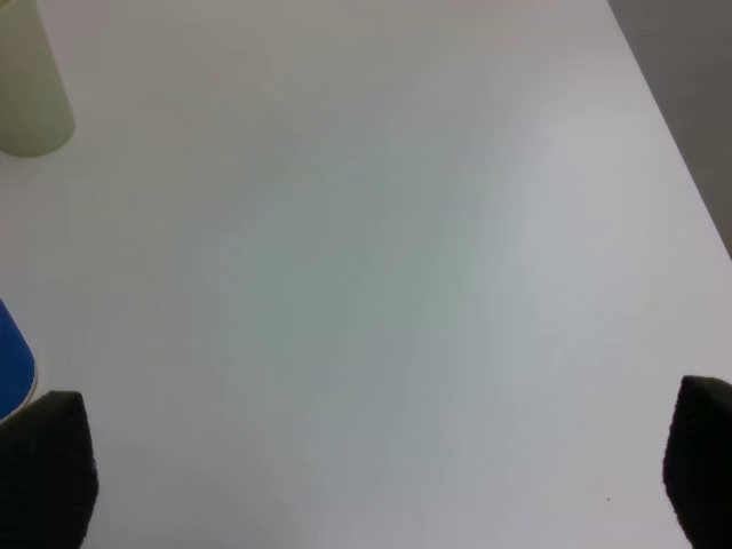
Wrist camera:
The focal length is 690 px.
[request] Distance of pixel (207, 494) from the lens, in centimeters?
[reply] 31.6
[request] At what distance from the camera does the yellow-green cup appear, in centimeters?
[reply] 39.9
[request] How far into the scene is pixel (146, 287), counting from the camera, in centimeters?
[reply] 38.7
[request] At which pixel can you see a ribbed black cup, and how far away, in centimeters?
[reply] ribbed black cup not found
